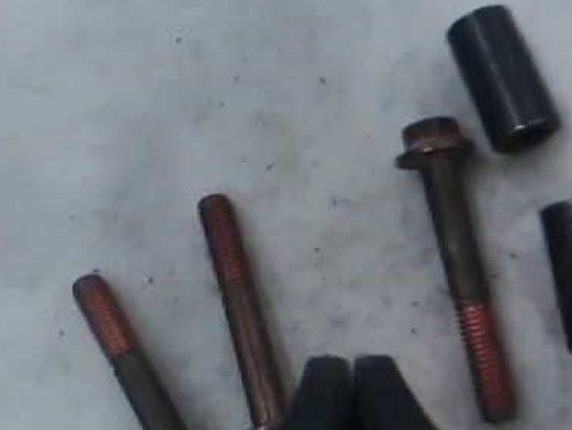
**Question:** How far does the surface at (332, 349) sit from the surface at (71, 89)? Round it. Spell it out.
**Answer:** Thirteen centimetres

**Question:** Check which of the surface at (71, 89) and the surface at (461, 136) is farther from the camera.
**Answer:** The surface at (71, 89)

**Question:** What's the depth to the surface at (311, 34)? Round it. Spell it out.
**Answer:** Twenty-three centimetres

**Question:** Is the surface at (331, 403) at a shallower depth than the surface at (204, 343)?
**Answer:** Yep

